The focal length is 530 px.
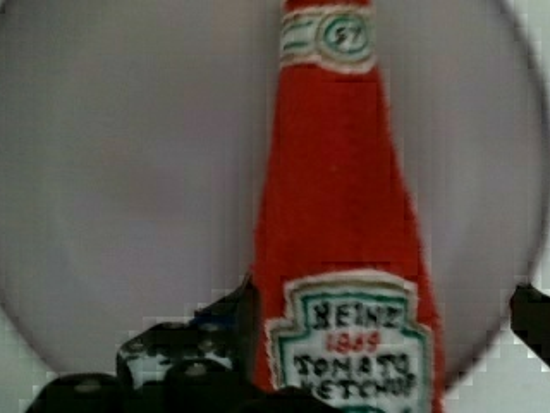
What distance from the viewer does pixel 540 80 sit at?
0.239 m

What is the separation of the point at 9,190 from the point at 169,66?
0.306 ft

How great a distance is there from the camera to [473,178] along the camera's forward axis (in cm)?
24.0

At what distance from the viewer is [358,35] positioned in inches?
8.17

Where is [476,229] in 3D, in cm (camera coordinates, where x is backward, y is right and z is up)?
(-24.0, 9.1, -1.0)

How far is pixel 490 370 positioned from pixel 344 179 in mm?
116

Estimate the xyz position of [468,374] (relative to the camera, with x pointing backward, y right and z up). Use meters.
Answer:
(-0.240, 0.087, -0.075)

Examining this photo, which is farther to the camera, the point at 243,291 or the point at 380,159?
the point at 380,159

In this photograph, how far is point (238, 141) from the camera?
0.241 metres

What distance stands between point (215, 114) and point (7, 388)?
0.529ft

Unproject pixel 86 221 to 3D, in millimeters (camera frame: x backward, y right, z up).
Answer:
(-249, -88, -7)

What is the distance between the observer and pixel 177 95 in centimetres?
24.2

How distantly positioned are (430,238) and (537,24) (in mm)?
108

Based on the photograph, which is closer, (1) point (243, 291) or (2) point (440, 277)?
(1) point (243, 291)

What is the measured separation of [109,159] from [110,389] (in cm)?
16.9

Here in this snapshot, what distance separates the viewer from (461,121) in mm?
240

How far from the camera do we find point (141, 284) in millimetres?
248

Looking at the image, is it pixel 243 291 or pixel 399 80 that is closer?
pixel 243 291

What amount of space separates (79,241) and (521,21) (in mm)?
226

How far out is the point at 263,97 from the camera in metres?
0.237

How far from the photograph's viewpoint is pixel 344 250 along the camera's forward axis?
7.78 inches
